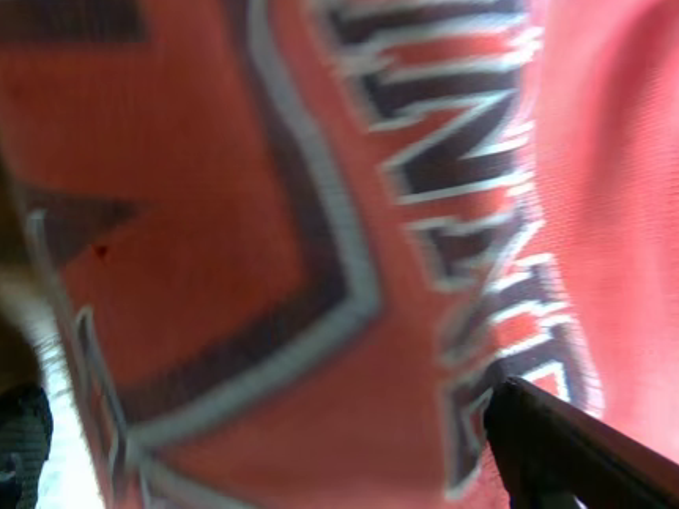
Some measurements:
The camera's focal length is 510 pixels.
**What's the forward offset of the fabric at x=385, y=156 from the fingertips along the tool axis? (Unit: centimetres) Round it.**
4 cm

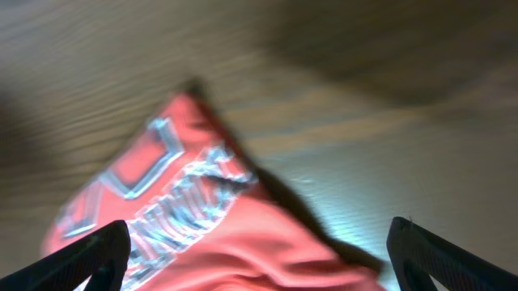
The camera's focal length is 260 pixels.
**What's the forward offset of the T-shirt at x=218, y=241 from the fingertips along the tool axis? (Unit: centimetres) Round it.**
8 cm

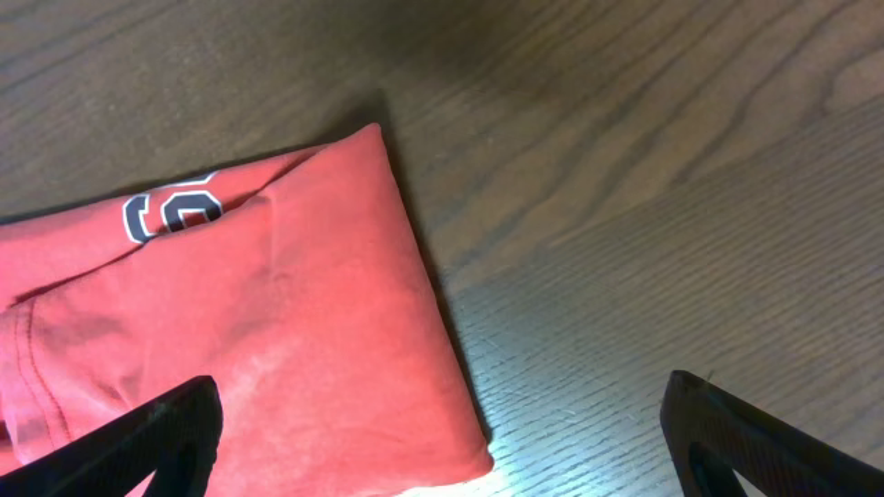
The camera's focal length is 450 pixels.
**What's the forward offset of the fabric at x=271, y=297 from the fingertips along the tool axis? (Unit: centimetres) Round it.**
10 cm

